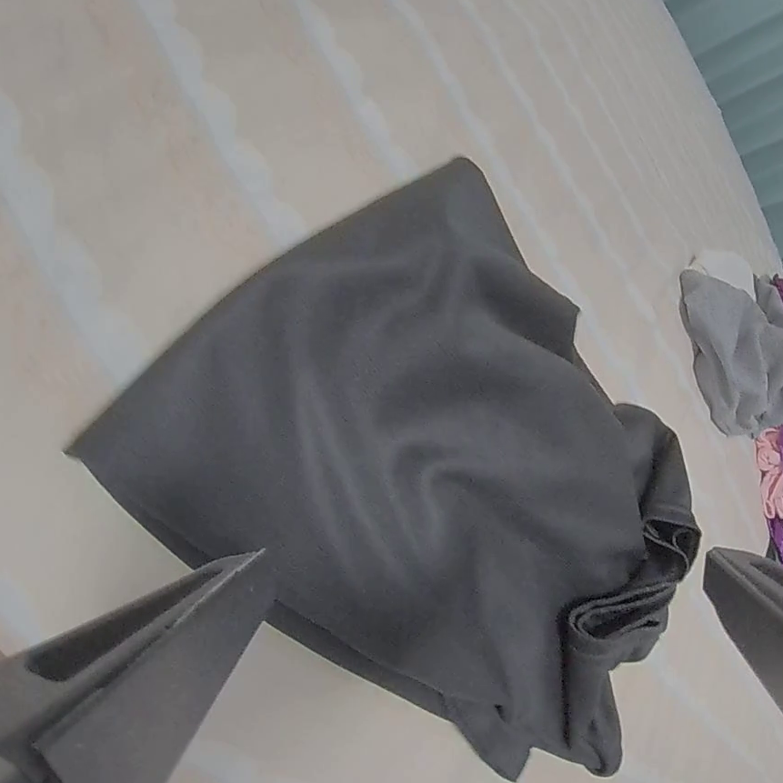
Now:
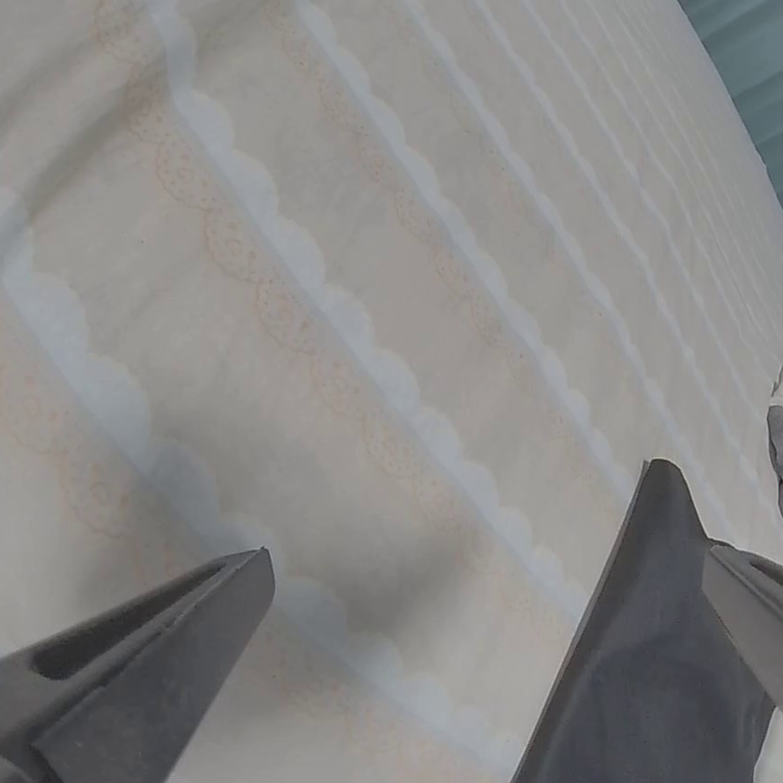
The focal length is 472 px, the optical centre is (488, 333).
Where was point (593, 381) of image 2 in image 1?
[371, 56]
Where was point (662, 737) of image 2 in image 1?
[414, 496]
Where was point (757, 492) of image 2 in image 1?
[654, 331]
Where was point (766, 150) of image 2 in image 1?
[730, 110]
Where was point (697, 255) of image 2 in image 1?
[583, 81]
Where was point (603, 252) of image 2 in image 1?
out of view
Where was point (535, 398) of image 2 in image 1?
[279, 25]
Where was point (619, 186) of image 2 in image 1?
out of view
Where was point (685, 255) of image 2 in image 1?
[560, 66]
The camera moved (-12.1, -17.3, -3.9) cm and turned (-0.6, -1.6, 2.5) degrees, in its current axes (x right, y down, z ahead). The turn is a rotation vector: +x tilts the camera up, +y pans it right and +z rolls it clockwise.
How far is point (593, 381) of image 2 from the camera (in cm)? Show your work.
Match in image 1: (371, 56)
Lens distortion: too large to triangulate
Estimated depth: about 26.2 cm
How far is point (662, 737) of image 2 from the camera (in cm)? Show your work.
Match in image 1: (414, 496)
Lens distortion: too large to triangulate
Estimated depth: about 21.1 cm
